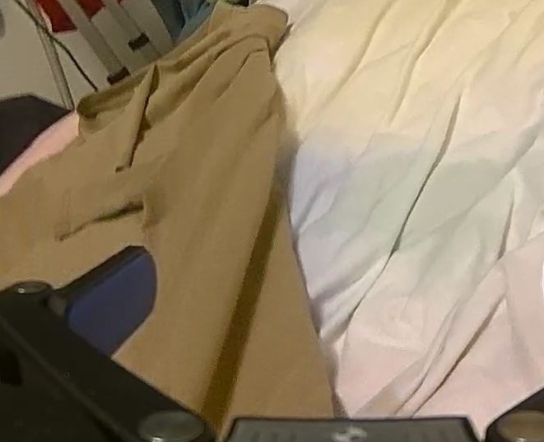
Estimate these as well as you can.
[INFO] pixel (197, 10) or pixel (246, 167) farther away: pixel (197, 10)
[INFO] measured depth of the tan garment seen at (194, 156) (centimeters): 43.5
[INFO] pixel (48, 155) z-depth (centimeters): 69.2
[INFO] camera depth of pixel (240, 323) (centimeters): 31.6
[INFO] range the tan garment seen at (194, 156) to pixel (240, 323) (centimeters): 16.0
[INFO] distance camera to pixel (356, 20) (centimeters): 47.9
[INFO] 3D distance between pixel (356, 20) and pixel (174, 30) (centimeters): 117.3
